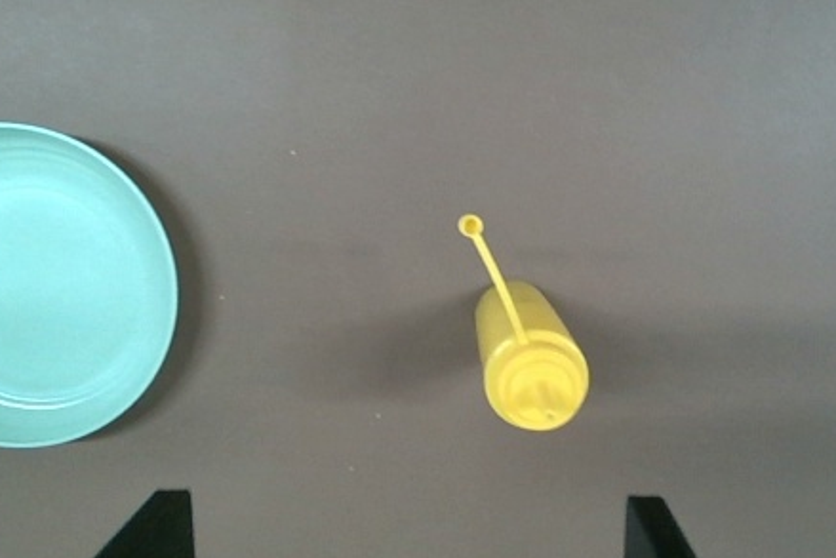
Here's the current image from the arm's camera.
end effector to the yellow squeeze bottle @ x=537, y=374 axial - 6.2 inches
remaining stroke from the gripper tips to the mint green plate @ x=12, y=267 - 11.8 inches
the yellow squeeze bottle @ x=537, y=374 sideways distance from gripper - 1.8 inches right
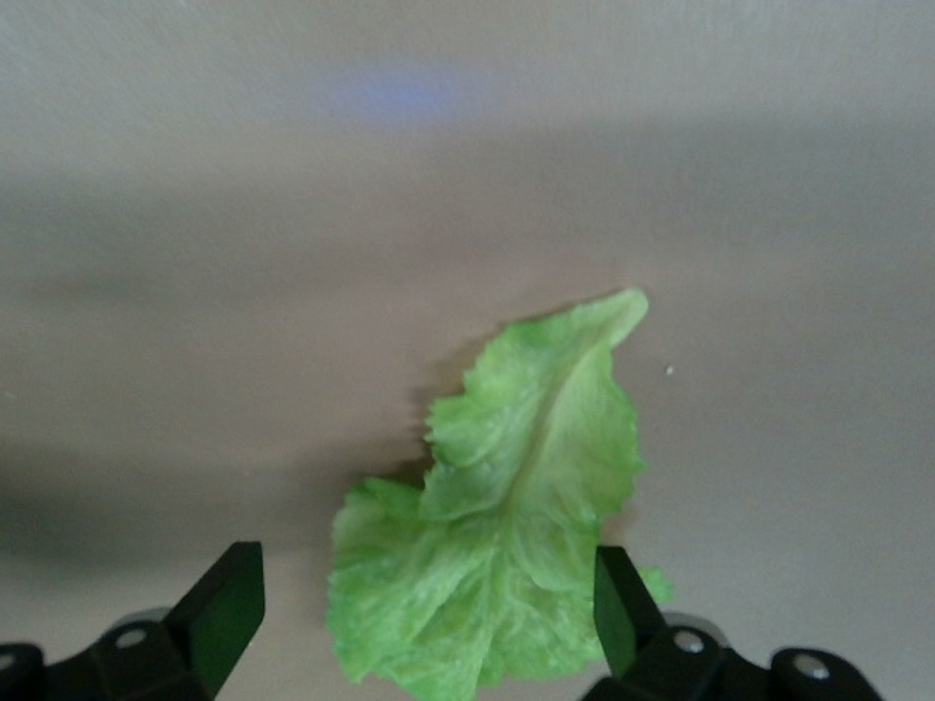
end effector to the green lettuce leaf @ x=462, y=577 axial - 0.9 inches
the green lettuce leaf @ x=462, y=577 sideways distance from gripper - 0.3 inches right
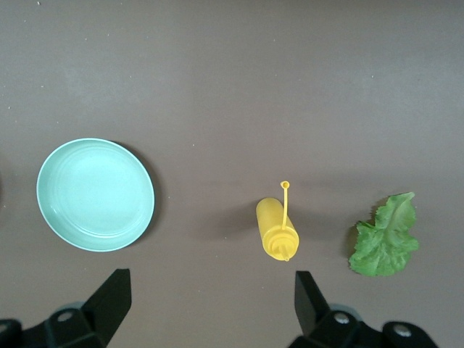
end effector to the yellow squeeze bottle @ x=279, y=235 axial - 7.3 inches
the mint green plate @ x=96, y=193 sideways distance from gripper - 9.0 inches left
